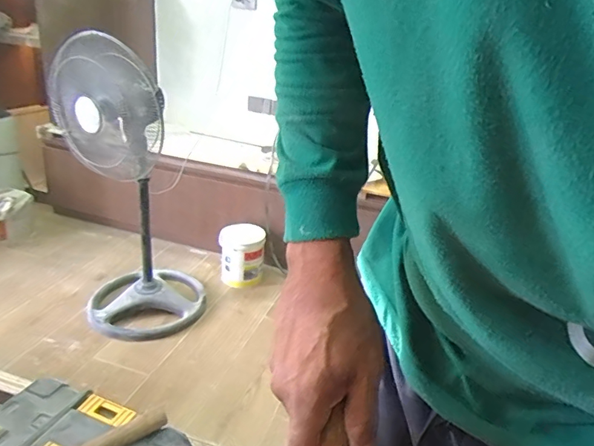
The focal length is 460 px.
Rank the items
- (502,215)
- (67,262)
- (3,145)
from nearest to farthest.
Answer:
(502,215) < (67,262) < (3,145)

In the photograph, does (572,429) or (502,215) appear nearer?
(502,215)

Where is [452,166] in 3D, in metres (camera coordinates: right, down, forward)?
(0.072, -0.026, 0.207)

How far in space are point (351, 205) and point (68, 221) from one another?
2.317 metres

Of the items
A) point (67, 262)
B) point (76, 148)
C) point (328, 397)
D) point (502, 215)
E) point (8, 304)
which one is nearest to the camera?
point (502, 215)

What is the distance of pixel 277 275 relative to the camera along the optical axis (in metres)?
1.991

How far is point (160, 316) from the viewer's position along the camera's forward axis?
1697mm

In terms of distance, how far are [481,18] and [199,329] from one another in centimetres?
165.5

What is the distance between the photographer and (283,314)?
362 millimetres

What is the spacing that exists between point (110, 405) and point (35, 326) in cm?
107.3

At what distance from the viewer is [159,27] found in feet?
7.402

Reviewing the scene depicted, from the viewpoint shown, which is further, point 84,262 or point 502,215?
point 84,262

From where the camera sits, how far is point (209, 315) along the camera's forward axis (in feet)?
5.789

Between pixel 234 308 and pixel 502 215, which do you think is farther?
pixel 234 308

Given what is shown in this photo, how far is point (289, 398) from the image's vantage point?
0.334m

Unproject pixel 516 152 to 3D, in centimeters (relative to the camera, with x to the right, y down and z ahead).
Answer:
(9.2, -3.0, 18.8)

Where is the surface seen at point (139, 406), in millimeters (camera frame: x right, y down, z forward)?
(-453, 529, 1391)

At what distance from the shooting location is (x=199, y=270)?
2.163 meters

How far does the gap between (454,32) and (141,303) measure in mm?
1699

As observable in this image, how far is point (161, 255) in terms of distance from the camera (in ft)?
6.867

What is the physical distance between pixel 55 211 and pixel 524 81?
2599mm

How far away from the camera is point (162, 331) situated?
5.458 ft

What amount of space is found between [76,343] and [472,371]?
4.996ft
